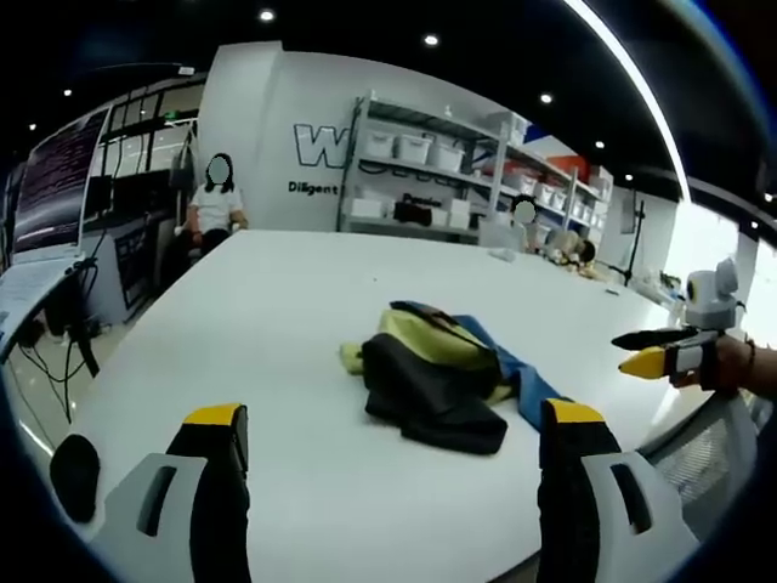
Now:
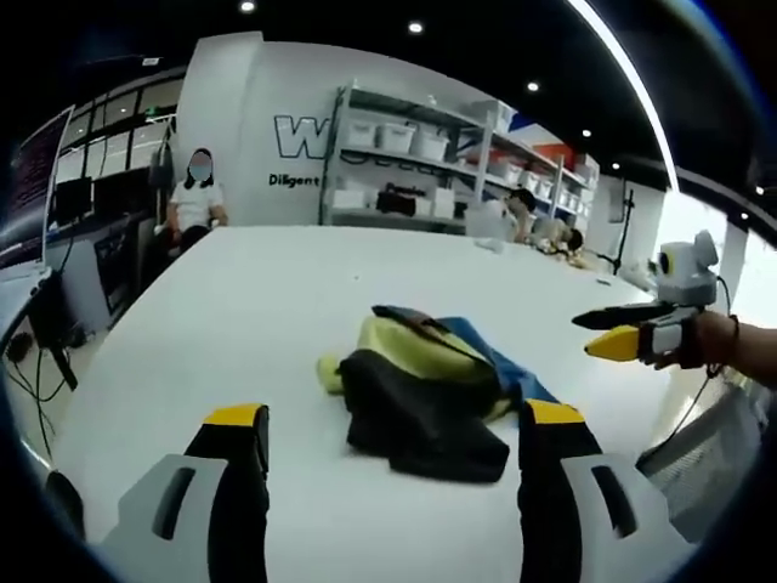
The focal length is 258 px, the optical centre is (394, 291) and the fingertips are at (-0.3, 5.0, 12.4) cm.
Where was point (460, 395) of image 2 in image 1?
[465, 378]
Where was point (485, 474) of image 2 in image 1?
[485, 446]
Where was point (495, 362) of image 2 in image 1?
[498, 354]
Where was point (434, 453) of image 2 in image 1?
[440, 426]
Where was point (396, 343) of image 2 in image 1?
[411, 331]
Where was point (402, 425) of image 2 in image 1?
[414, 399]
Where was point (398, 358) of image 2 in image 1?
[413, 344]
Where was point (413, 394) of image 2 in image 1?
[424, 374]
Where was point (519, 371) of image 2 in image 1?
[520, 363]
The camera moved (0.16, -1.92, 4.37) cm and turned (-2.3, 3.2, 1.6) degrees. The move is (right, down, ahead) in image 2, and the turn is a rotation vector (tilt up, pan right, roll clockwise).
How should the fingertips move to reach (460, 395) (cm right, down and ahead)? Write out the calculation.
Same point in image 1: (465, 378)
Lens distortion: small
Without the rotation = (465, 378) rotated by (2.3, -3.2, -1.6) degrees = (451, 364)
Parallax in y = 364 - 395 = -31 px
Pixels from centre = 364 - 291 = 73 px
Depth = (focal length * move down - pixels from centre * move ahead) / parallax = (258 * (-1.92) - 73 * 4.37) / (-31) = (-495.36 - 319.01) / (-31) = -814.37 / (-31) = 26.3 cm
Right of the camera: about 7.3 cm
Down from the camera: about 11.5 cm
Offset = (right, down, depth) - fingertips = (7.3, 11.5, 26.3) - (-0.3, 5.0, 12.4) = (7.6, 6.5, 13.9) cm
Between the fingers? no
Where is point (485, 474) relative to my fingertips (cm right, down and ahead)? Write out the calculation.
Same point in image 1: (485, 446)
Lens distortion: too large to triangulate
Estimated depth: about 17.4 cm
Right of the camera: about 7.9 cm
Down from the camera: about 16.0 cm
Offset = (right, down, depth) - fingertips = (7.9, 16.0, 17.4) - (-0.3, 5.0, 12.4) = (8.2, 11.0, 5.0) cm
Between the fingers? no
